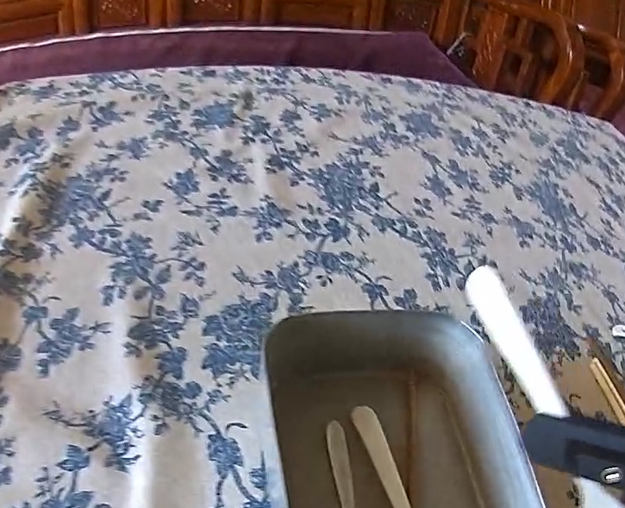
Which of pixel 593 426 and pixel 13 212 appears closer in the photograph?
pixel 593 426

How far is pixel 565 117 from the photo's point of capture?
30.07 inches

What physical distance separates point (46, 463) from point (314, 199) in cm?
29.8

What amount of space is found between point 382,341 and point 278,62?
33.38 inches

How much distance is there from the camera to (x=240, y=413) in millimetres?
283

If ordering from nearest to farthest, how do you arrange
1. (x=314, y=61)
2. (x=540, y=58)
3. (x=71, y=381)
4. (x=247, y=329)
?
(x=71, y=381), (x=247, y=329), (x=540, y=58), (x=314, y=61)

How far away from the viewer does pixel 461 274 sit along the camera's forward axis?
16.01 inches

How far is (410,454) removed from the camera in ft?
0.906

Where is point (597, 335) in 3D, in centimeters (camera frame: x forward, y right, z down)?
(38.5, 23.3, 5.2)

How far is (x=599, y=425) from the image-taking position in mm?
161

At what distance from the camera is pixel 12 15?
1072 mm

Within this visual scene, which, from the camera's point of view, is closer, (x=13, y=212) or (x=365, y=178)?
(x=13, y=212)

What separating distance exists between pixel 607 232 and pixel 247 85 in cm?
43.8

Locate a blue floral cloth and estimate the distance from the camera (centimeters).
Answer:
(92, 328), 31.6 centimeters

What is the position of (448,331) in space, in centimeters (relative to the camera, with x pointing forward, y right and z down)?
(29.1, 7.7, 4.1)

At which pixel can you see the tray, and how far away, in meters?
(368, 345), 0.298 meters

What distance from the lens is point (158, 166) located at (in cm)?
46.4

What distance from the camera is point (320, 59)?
1051mm

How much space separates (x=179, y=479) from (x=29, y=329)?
0.149 metres
